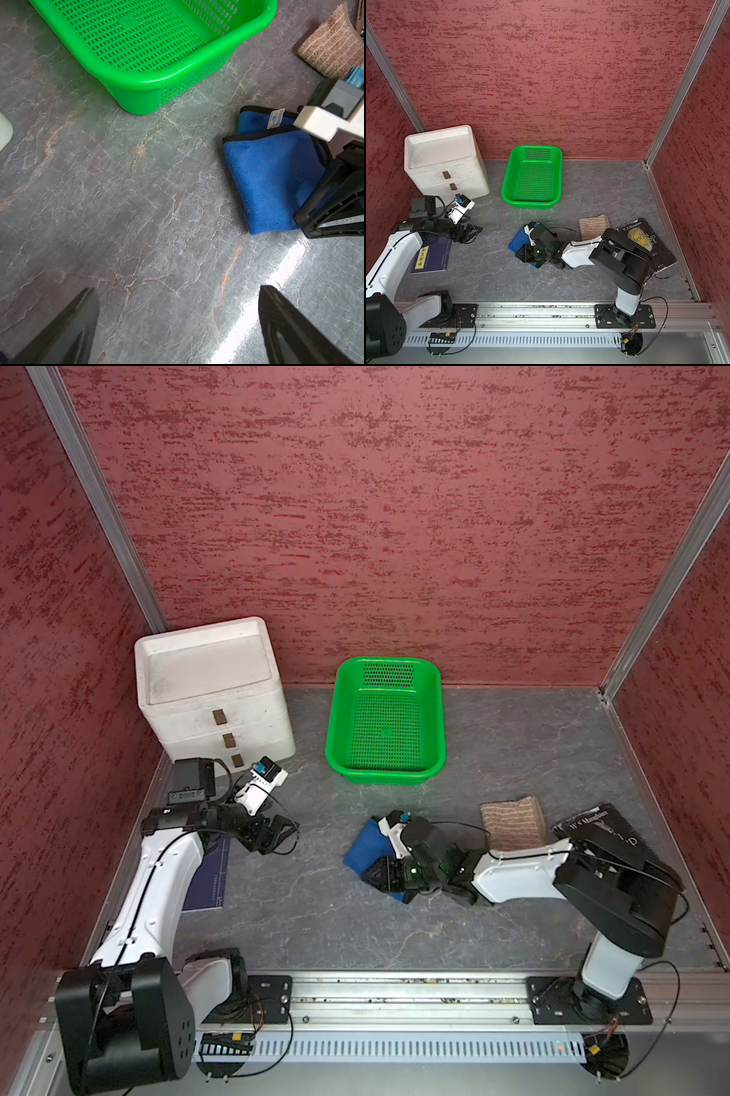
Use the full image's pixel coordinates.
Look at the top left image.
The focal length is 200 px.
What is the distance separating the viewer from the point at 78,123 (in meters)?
0.266

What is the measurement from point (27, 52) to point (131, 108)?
0.183 metres

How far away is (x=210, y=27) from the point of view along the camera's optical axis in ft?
1.126

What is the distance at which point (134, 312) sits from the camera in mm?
208

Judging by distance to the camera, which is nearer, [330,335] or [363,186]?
[363,186]

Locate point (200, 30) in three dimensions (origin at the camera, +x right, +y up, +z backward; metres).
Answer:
(0.033, 0.248, -0.353)

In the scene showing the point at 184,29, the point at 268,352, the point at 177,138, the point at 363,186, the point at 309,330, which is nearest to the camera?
the point at 309,330

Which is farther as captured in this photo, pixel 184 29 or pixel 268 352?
pixel 184 29

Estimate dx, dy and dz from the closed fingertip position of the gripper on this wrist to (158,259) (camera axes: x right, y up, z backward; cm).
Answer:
(-2.5, -3.1, -13.2)

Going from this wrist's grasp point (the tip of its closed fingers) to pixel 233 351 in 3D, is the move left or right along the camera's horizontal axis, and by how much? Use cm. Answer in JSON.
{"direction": "right", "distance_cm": 5.3}

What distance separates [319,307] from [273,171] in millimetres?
156

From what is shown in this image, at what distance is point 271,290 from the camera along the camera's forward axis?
87 millimetres

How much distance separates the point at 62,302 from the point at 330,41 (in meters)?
0.544

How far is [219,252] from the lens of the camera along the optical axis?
0.240 meters

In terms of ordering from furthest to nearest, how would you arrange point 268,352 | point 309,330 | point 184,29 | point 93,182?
point 184,29 > point 93,182 > point 268,352 > point 309,330

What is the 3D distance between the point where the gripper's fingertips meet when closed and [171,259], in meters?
0.138

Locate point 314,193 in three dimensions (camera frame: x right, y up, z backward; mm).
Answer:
(152, -12, -236)

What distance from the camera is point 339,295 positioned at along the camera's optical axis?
24.5 cm

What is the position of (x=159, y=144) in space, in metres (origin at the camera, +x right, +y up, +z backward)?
(-0.030, 0.048, -0.274)

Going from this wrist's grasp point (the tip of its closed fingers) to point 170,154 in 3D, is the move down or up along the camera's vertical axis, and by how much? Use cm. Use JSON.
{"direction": "up", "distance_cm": 8.5}

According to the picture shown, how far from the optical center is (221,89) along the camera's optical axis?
0.322 meters

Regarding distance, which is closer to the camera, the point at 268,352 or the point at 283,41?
the point at 268,352

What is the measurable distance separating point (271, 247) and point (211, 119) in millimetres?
180

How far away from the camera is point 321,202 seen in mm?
240

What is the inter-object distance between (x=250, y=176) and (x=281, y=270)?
0.365 feet

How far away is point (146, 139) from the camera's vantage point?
273 millimetres

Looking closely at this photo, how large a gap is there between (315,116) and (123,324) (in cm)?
26.2
